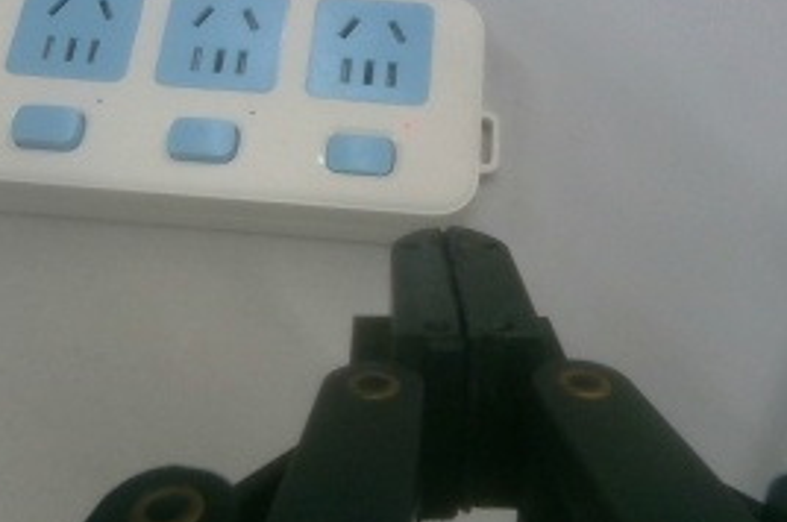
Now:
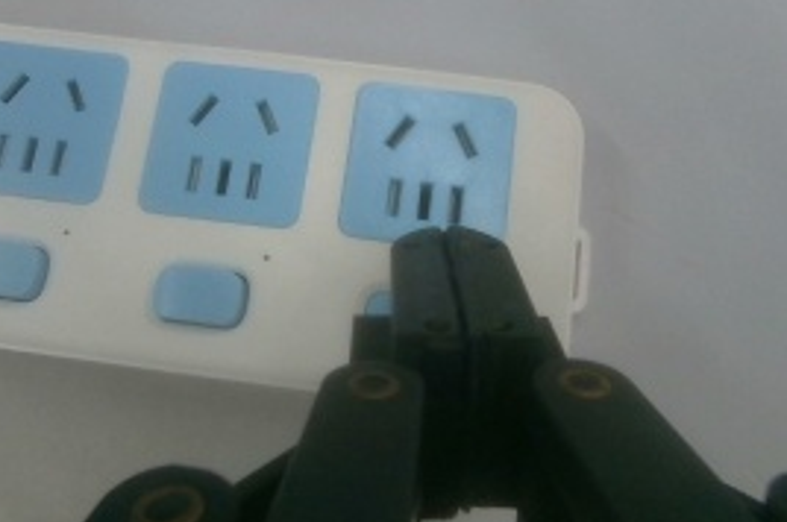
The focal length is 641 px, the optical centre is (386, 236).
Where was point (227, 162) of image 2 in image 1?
[221, 50]
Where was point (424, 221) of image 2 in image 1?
[369, 86]
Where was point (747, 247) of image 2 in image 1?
[619, 127]
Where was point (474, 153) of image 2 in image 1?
[403, 41]
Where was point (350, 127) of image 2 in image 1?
[312, 25]
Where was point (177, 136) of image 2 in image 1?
[183, 34]
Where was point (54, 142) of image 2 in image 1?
[89, 40]
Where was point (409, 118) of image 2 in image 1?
[356, 18]
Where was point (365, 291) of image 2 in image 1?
[328, 133]
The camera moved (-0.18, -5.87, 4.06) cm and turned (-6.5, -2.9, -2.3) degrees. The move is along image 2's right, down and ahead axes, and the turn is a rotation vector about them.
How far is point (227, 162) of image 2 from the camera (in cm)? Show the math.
In image 1: (221, 50)
Lens distortion: small
Without the rotation = (221, 50) rotated by (6.5, 2.9, 2.3) degrees = (258, -35)
Parallax in y = -35 - 162 = -197 px
Pixels from centre = -35 - 236 = -271 px
Depth = (focal length · move down - pixels from centre · move ahead) / parallax = (641 · (-5.87) - (-271) · 4.06) / (-197) = (-3762.67 - (-1100.26)) / (-197) = -2662.41 / (-197) = 13.5 cm
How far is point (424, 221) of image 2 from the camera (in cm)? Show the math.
In image 1: (369, 86)
Lens distortion: small
Without the rotation = (369, 86) rotated by (6.5, 2.9, 2.3) degrees = (409, 7)
Parallax in y = 7 - 221 = -214 px
Pixels from centre = 7 - 236 = -229 px
Depth = (focal length · move down - pixels from centre · move ahead) / parallax = (641 · (-5.87) - (-229) · 4.06) / (-214) = (-3762.67 - (-929.74)) / (-214) = -2832.93 / (-214) = 13.2 cm
